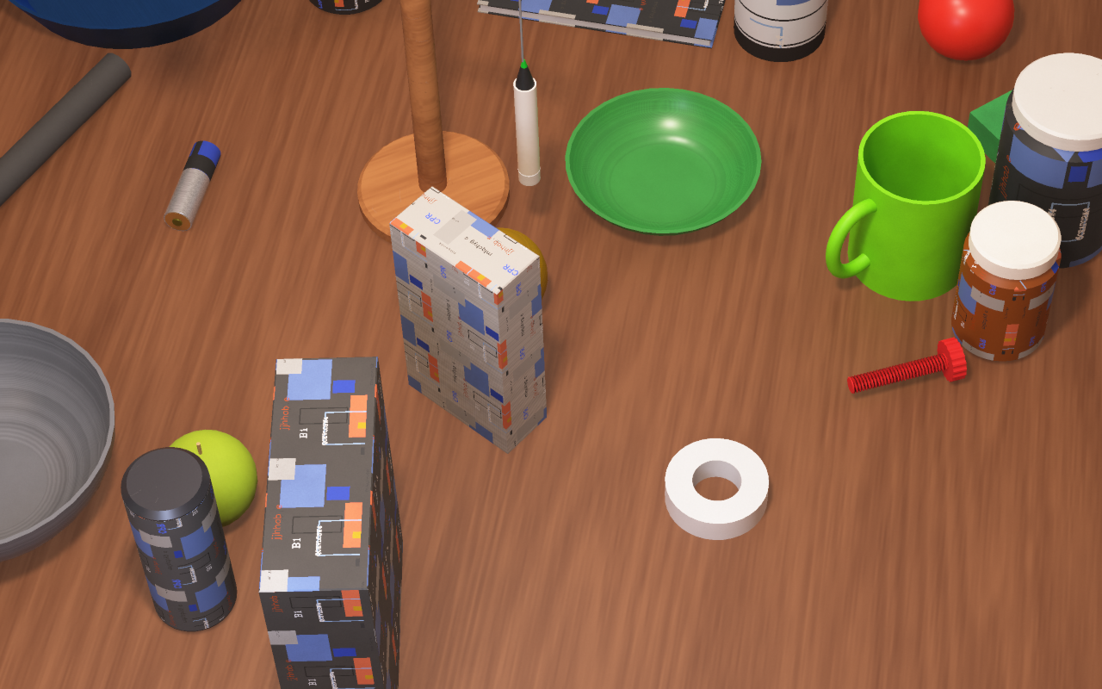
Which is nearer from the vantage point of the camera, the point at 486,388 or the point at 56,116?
the point at 486,388

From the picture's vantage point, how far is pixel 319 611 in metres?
1.322

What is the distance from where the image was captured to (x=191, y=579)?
4.822 ft

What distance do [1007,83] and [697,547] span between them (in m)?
0.474

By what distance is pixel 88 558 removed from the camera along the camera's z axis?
1.557 metres

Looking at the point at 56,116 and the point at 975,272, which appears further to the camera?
the point at 56,116

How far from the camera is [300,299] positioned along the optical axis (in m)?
1.684

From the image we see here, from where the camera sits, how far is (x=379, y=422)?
4.593ft

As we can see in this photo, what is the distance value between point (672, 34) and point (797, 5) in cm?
10.5

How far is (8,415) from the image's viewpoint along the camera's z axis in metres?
1.617

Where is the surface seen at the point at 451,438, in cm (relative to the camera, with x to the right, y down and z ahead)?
(-6.6, 6.3, 160.7)

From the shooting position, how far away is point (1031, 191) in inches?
63.96

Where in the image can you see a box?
(331,529)

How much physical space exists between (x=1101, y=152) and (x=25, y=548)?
74.2 centimetres

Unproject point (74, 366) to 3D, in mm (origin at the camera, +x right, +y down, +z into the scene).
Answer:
(-315, 15, 1592)

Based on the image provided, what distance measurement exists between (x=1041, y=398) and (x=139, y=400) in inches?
23.93

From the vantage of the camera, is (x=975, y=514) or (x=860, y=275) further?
(x=860, y=275)

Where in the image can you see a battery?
[192, 186]

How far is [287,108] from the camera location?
1.797 meters
